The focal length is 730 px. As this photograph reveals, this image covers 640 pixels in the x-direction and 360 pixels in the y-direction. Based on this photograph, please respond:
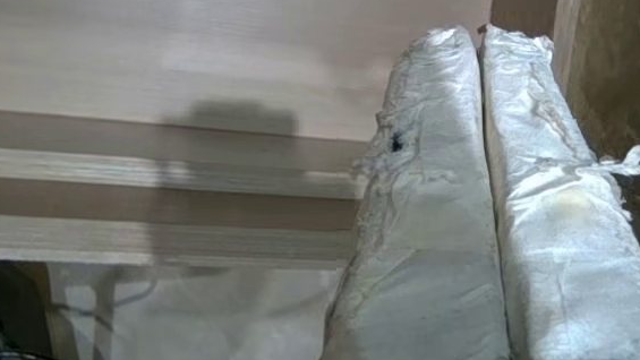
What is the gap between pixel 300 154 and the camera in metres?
0.529

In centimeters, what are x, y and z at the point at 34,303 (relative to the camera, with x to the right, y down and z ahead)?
(-25.5, 11.0, 71.1)

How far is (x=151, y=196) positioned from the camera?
0.449 meters

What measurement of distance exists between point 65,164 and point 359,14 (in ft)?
0.802

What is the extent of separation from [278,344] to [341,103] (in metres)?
0.397

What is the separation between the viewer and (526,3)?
522mm

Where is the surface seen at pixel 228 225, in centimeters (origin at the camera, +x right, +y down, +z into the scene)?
(-4.9, 2.4, 41.4)

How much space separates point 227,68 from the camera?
1.858 ft

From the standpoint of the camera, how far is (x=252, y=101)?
1.888ft

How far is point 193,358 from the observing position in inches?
34.10

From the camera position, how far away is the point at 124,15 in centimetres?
54.4

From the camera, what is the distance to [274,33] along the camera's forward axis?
22.20 inches

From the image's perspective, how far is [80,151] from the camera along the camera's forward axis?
0.472 m

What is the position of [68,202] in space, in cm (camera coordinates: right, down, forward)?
(-13.7, 1.1, 42.4)

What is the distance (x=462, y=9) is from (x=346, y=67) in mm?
107
